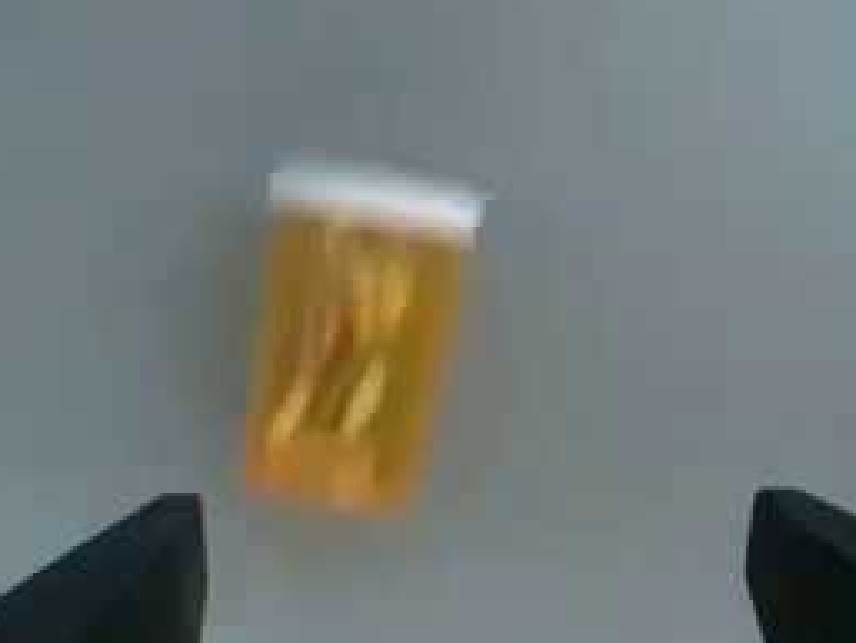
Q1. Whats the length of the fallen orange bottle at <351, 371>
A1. Looks like 3.2in.

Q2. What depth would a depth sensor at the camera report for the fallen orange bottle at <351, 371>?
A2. About 9.4in from the camera.

